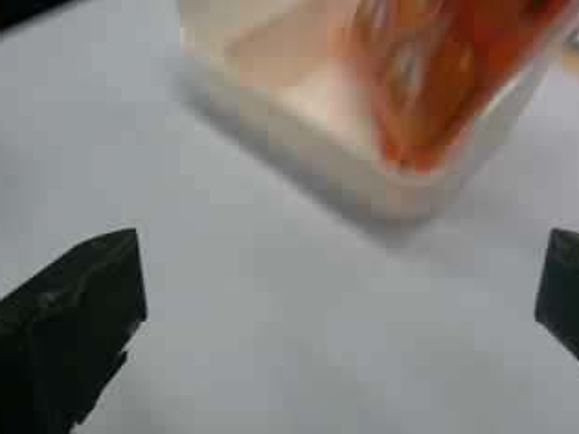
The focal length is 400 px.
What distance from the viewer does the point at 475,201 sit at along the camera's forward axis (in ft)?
0.846

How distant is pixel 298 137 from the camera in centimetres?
25.1

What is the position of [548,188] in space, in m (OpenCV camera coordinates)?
(0.172, -0.019, 0.258)

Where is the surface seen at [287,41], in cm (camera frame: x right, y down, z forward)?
(-0.1, -13.0, 29.5)

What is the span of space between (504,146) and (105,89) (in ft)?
1.103

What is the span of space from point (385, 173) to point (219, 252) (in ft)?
0.379

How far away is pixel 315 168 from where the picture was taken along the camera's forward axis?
0.878 ft

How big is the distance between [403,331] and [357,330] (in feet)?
0.081

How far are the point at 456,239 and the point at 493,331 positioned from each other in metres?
0.059

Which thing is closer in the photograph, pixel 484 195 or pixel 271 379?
pixel 271 379

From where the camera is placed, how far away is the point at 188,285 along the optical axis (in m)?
0.244

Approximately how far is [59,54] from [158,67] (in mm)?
113

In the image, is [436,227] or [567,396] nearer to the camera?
[567,396]

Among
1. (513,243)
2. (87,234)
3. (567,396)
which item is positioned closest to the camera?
(567,396)

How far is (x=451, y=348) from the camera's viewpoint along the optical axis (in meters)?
0.206

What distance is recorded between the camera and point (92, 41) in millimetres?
413

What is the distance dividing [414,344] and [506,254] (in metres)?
0.082

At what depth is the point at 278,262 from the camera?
0.247 metres

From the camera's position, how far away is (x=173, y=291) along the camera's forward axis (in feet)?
0.797

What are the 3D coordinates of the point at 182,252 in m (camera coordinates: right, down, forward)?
(-0.068, 0.023, 0.258)

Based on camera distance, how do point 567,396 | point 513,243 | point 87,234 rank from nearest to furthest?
1. point 567,396
2. point 513,243
3. point 87,234

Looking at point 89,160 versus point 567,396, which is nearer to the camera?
point 567,396

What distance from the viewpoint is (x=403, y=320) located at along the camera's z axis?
21.7 cm
